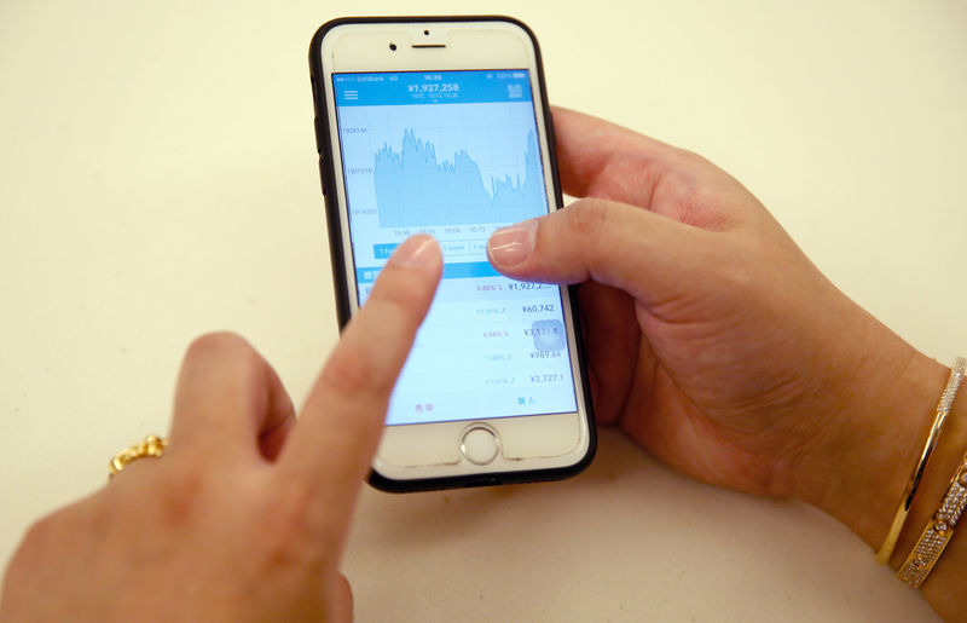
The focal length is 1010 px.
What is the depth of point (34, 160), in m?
0.35
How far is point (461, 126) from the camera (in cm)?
31.7
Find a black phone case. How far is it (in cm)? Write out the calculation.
Location: (346, 288)
Edges: (360, 19), (513, 480)
Size in the image = √((513 − 360)² + (480 − 19)²) = 486 px
Physical size ≈ 14.2 cm
Depth = focal length × physical size ÷ size in the image = 1010 × 14.2 ÷ 486 = 29.5 cm
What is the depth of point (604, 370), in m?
0.33
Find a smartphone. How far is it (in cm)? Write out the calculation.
Location: (451, 188)
Edges: (404, 21), (505, 482)
Size in the image = √((505 − 404)² + (482 − 21)²) = 472 px
Physical size ≈ 14.2 cm
Depth = focal length × physical size ÷ size in the image = 1010 × 14.2 ÷ 472 = 30.4 cm
